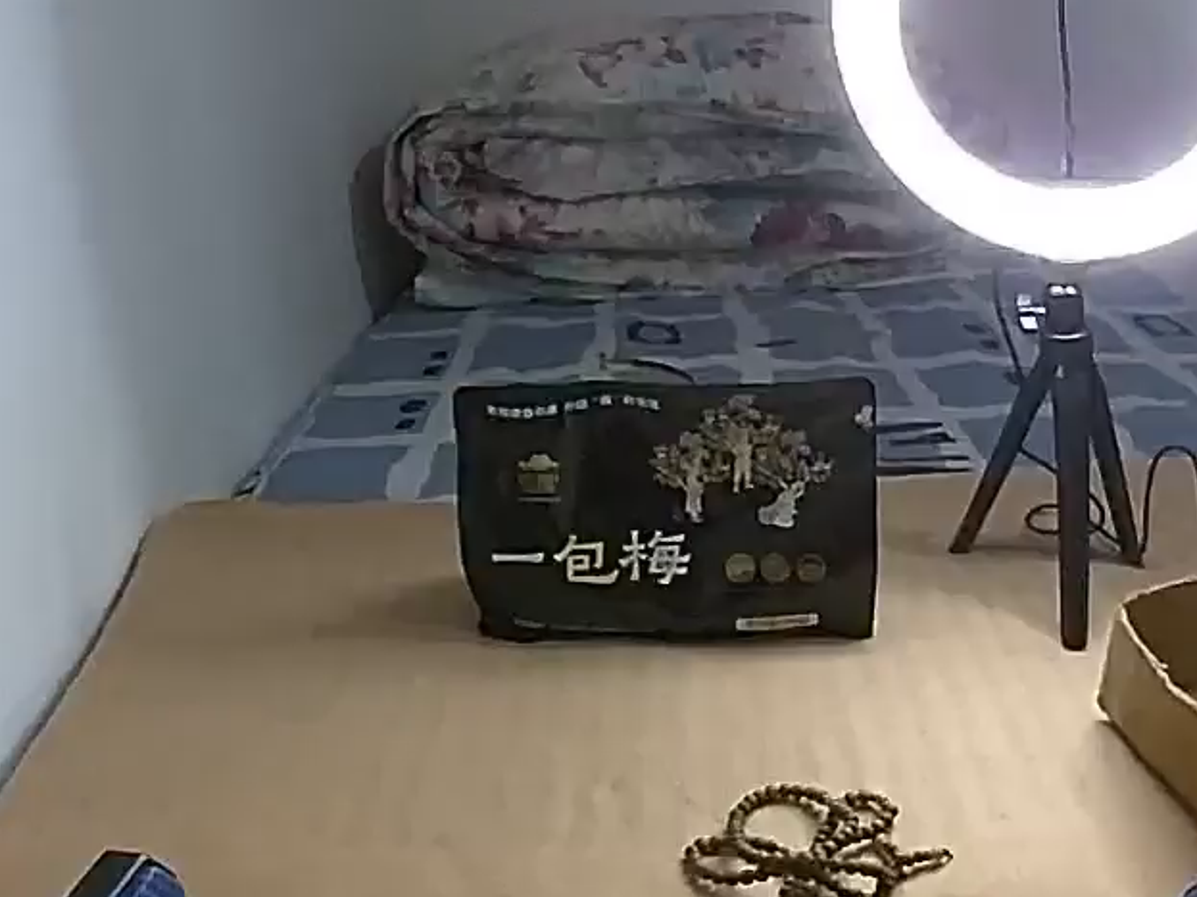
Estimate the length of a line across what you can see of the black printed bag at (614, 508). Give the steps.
Actual size ≈ 22.9 cm
Opposite edges: (458, 510), (875, 507)
Apparent size = √((875 - 458)² + (510 - 507)²) = 417 px
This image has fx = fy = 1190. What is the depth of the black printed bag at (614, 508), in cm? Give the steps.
Depth = focal length · actual size / apparent size = 1190 · 22.9 / 417 = 65.4 cm
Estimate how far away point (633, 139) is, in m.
1.331
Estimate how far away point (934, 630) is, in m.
0.637
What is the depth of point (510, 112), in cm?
130.2
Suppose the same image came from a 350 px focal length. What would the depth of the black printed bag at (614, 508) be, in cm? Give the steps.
Depth = focal length · actual size / apparent size = 350 · 22.9 / 417 = 19.2 cm
